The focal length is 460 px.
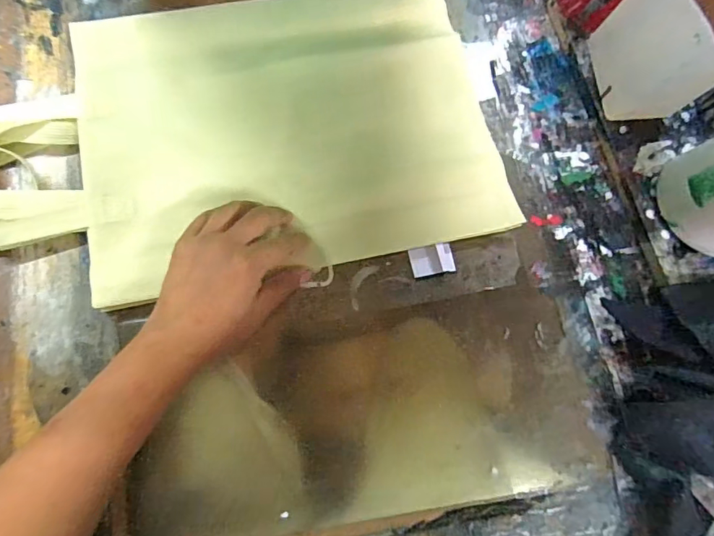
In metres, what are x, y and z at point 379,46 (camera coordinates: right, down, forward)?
(0.022, -0.235, 0.476)

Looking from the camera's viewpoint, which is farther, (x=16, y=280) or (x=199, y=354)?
(x=16, y=280)

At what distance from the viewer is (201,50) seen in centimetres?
43.9

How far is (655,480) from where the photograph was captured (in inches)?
17.16

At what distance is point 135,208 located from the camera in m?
0.406

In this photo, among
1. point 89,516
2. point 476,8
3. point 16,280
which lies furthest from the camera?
point 476,8

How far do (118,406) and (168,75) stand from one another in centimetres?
31.3

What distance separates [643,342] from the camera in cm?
45.6

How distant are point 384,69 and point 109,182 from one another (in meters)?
0.299

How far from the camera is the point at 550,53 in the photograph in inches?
20.11

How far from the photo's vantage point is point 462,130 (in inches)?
18.93

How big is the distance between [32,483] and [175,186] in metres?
0.259

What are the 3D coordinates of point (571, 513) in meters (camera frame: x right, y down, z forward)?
(0.169, 0.195, 0.434)

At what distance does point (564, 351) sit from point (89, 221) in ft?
1.455

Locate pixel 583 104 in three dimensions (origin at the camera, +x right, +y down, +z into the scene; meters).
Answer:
(0.227, -0.170, 0.500)

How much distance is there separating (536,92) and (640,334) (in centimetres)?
24.9

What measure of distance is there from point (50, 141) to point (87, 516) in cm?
33.5

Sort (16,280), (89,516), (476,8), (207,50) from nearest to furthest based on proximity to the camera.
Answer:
1. (89,516)
2. (16,280)
3. (207,50)
4. (476,8)

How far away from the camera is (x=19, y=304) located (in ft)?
1.296

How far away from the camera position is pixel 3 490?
0.275 m

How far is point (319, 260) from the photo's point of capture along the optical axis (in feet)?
1.422

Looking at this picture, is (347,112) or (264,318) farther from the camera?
(347,112)
